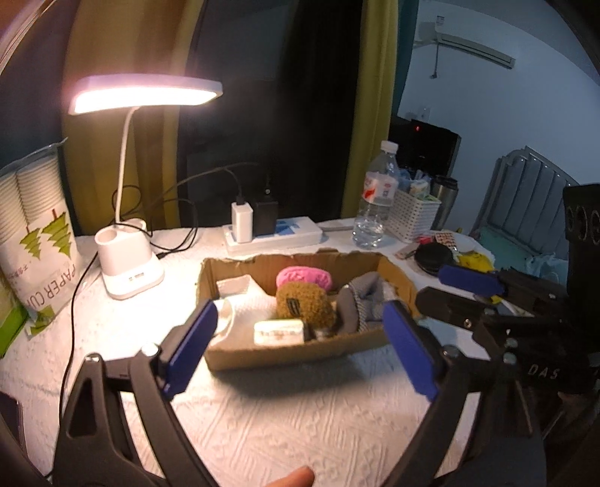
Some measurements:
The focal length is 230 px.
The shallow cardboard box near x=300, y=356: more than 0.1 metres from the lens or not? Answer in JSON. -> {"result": true}
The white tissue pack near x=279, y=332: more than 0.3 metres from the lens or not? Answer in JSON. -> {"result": false}
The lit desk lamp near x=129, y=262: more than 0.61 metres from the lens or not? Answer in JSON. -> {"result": false}
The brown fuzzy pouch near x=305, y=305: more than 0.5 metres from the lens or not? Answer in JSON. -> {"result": false}
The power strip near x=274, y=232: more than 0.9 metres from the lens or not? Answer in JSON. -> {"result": false}
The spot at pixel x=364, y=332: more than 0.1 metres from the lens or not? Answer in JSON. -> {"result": true}
